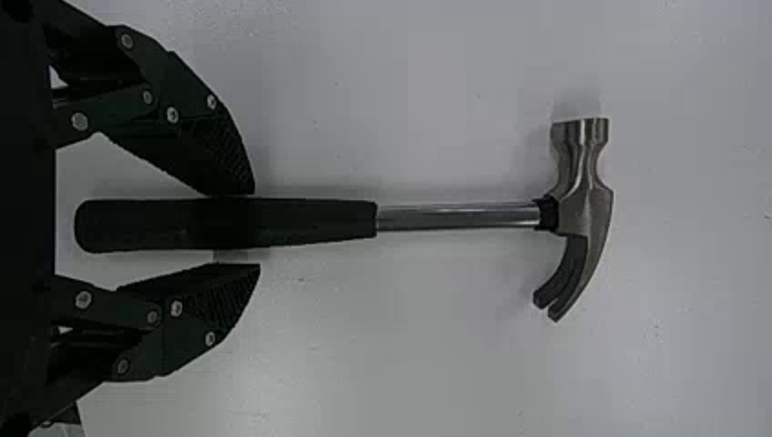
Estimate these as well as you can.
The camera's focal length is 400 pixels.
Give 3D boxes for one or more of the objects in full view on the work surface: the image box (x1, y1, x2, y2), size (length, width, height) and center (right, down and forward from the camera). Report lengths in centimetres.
1. black handled claw hammer: [76, 118, 614, 320]; [24.0, 9.4, 2.1]; [-1.2, 1.4, 18.9] cm

